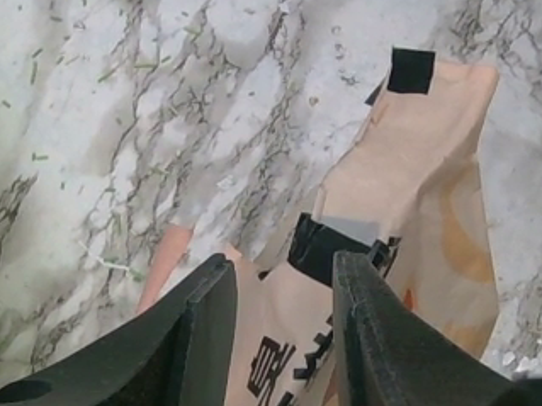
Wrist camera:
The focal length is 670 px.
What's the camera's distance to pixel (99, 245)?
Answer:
Depth: 400 millimeters.
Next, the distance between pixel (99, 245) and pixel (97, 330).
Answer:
Roughly 49 millimeters.
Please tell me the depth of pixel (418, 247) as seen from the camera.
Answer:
The depth is 236 millimeters.
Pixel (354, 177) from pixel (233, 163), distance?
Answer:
Around 186 millimeters, point to point.
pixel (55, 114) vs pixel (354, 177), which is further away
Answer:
Farther: pixel (55, 114)
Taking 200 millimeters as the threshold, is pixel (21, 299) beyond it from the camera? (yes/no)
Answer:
Yes.
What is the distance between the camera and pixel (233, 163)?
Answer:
I'd estimate 405 millimeters.
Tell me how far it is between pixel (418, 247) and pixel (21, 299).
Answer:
Approximately 256 millimeters.
